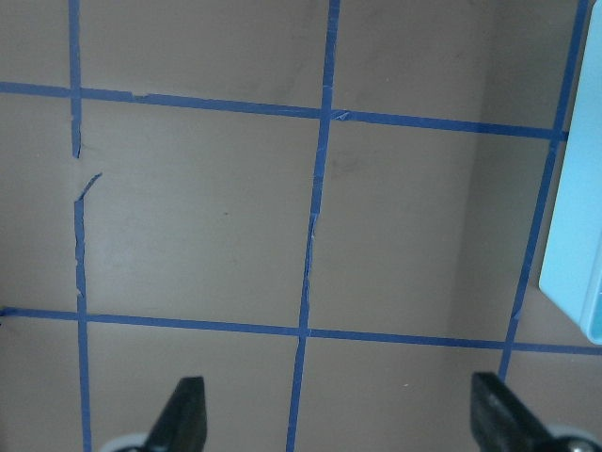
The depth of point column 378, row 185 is 45.6 centimetres.
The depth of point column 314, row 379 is 51.1 centimetres.
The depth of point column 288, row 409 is 52.1 centimetres.
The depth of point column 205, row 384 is 51.0 centimetres.
